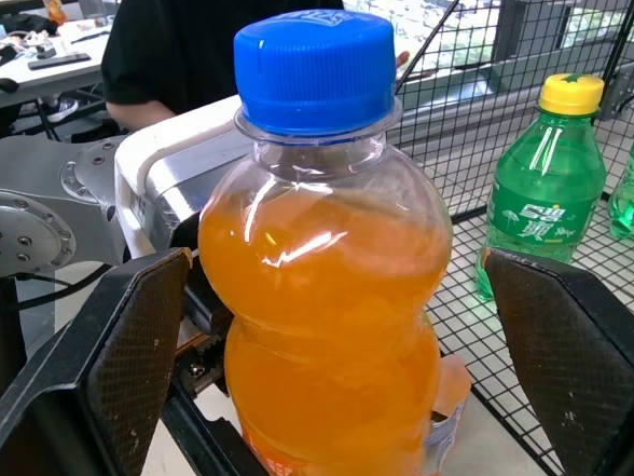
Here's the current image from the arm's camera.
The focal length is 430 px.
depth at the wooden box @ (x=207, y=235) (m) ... not in this picture
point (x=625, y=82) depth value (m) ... 0.574
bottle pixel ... (x=326, y=293)
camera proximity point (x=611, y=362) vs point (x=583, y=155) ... point (x=611, y=362)
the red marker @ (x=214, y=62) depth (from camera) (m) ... not in the image
